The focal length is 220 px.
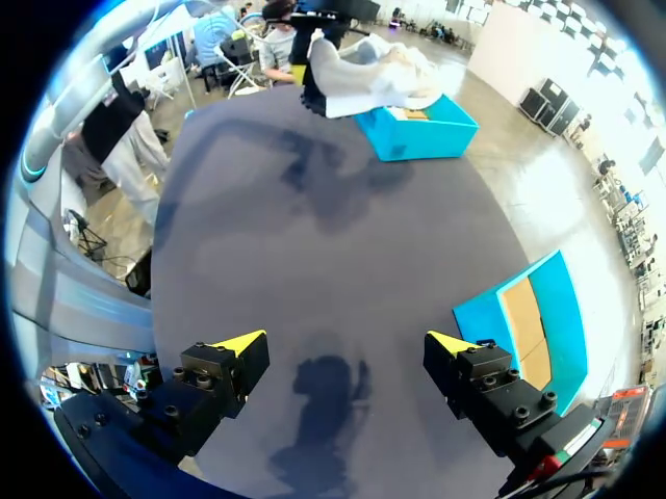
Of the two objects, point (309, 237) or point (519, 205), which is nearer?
point (309, 237)

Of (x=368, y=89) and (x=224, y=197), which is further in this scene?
(x=224, y=197)

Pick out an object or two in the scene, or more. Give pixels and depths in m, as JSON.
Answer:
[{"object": "table", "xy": [344, 228], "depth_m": 0.459}]

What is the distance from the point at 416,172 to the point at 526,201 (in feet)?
7.06

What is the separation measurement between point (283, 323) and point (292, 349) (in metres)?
0.05

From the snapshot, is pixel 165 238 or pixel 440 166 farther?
pixel 440 166

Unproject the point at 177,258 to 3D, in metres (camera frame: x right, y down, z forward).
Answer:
(-0.391, 0.006, 0.392)

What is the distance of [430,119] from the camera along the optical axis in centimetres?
66.0

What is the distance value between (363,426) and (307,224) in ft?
1.39

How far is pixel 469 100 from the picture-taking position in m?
2.56

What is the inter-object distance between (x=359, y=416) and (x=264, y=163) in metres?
0.62

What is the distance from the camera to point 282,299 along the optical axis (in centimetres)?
39.0

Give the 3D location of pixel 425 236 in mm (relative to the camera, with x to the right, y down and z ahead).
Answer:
(174, -43, 471)

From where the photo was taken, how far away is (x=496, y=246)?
0.49 meters

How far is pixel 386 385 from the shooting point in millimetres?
347

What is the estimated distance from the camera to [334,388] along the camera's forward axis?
0.34 metres

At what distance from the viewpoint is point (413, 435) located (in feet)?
1.00

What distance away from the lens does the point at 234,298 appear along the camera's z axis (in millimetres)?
378
